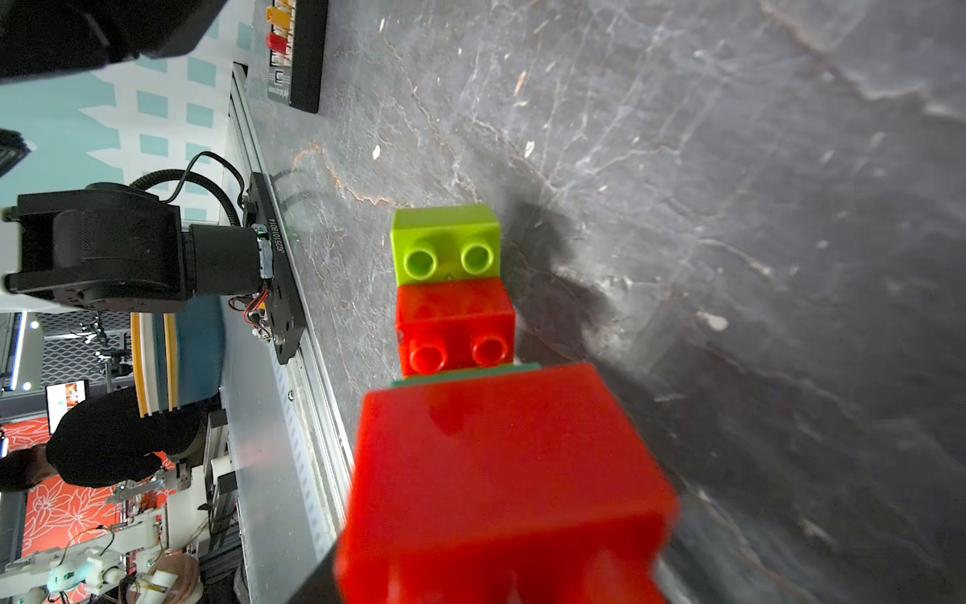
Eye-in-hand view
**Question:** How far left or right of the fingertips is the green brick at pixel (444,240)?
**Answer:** left 0.4 in

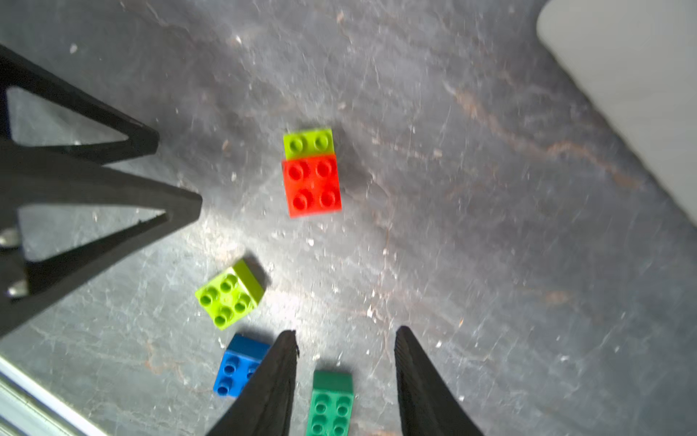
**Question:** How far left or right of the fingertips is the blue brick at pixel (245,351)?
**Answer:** left 2.9 in

